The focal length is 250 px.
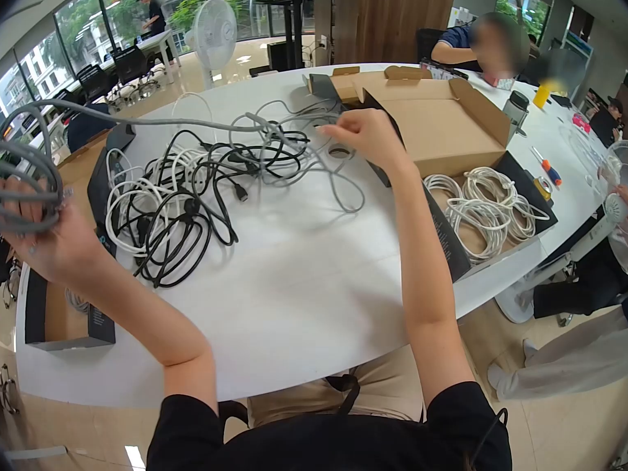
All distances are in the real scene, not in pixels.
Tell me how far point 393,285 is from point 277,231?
22.9cm

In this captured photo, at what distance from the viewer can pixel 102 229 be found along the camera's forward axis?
39.3 centimetres

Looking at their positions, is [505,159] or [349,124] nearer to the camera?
[349,124]

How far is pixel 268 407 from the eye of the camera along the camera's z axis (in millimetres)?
463

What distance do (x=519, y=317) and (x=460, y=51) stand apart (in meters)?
1.493

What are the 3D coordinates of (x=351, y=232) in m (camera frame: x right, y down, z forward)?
(0.068, -0.006, 0.456)

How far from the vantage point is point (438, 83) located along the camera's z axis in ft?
1.909

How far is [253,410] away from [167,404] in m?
0.330

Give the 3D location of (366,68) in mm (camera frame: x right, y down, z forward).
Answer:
(207, -667, 825)

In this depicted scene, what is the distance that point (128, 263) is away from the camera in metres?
0.414

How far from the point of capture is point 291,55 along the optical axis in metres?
1.923

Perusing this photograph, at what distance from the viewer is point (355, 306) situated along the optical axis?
15.06 inches

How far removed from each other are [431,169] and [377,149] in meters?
0.235

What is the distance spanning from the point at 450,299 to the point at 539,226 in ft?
1.272

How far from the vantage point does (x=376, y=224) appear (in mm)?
459

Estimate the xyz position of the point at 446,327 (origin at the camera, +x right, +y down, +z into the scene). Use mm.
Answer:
(175, 122, 283)

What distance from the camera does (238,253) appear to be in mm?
434

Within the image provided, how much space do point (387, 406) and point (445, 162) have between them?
54.8 cm

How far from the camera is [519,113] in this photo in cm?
45.4
